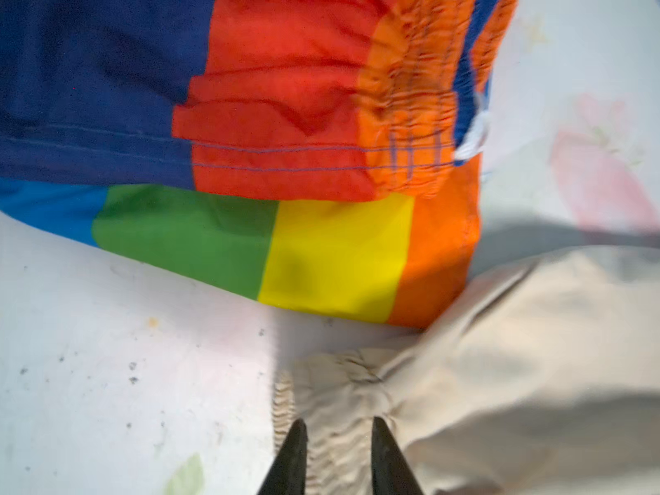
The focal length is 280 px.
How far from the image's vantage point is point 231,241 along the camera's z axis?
4.77 inches

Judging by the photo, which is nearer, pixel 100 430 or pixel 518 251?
pixel 100 430

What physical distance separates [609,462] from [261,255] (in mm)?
244

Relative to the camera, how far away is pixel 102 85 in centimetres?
10.4

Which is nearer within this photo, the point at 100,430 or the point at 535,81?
the point at 100,430

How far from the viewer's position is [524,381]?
0.537 ft

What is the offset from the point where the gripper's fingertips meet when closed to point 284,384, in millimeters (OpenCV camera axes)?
(-25, 8, 47)

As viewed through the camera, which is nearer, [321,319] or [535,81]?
[321,319]

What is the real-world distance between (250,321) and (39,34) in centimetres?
12.8

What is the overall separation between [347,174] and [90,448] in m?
0.162

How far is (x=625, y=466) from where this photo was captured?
0.161 metres

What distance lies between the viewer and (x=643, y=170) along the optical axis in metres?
0.231

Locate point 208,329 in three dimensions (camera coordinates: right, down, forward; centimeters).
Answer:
(-6.1, 3.9, 14.0)

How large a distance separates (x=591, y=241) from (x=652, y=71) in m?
0.159

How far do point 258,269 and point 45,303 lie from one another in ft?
0.311

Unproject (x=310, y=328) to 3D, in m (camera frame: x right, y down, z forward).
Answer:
(-0.011, 0.043, 0.152)

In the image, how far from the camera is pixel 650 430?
17.8 cm

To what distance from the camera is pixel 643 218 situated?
228 millimetres

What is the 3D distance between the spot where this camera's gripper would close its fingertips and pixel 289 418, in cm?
5.8

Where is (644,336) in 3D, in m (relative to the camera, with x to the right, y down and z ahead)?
(0.222, 0.059, 0.185)

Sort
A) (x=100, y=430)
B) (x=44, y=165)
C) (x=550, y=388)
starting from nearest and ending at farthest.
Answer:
1. (x=44, y=165)
2. (x=100, y=430)
3. (x=550, y=388)

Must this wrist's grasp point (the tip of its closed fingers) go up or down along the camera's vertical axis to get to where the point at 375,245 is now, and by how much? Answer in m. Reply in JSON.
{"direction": "up", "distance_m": 0.057}

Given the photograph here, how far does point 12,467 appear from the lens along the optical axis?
117 mm

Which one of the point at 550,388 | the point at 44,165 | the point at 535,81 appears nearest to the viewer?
the point at 44,165

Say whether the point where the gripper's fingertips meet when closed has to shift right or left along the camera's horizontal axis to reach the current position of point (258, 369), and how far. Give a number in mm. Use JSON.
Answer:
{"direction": "left", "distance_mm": 40}

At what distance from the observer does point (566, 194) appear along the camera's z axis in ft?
0.678

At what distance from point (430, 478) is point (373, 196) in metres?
0.143
